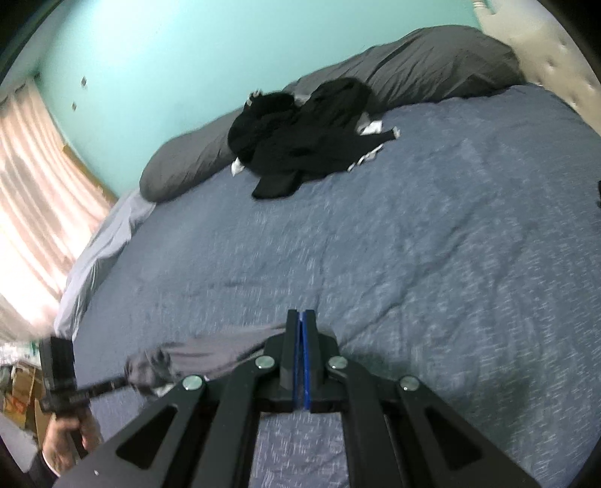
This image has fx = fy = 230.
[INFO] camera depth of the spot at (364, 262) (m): 0.292
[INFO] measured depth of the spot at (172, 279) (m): 0.495
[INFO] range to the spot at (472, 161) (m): 0.304
